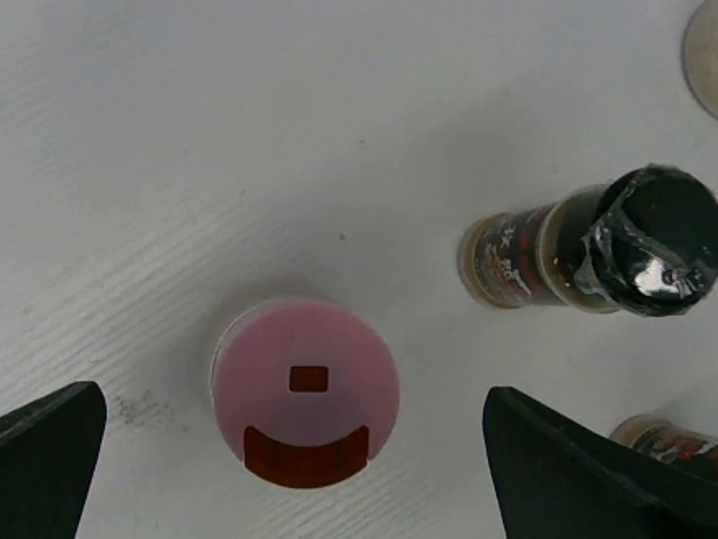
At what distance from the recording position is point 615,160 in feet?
0.96

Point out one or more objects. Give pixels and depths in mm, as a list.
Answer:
- jar [304, 390]: 153 mm

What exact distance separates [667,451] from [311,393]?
0.17m

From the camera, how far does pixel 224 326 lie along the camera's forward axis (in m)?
0.25

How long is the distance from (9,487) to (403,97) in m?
0.22

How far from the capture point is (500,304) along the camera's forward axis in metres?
0.27

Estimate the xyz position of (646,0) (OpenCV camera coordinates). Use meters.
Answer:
(0.126, -0.118, 0.300)

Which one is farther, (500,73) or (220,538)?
(500,73)

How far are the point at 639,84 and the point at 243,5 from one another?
0.17 metres

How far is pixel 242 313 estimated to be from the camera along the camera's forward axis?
0.25 metres

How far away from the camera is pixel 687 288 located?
0.587 feet

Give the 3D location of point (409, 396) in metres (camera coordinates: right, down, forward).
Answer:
(0.021, 0.053, 0.267)

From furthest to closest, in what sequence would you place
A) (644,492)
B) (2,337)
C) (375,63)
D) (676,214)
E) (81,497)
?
(375,63), (2,337), (676,214), (81,497), (644,492)

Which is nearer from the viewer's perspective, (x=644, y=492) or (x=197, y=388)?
(x=644, y=492)

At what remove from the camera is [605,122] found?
293mm

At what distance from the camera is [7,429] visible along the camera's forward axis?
107 millimetres

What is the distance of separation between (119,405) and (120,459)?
21 mm

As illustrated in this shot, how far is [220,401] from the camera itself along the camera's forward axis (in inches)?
5.89
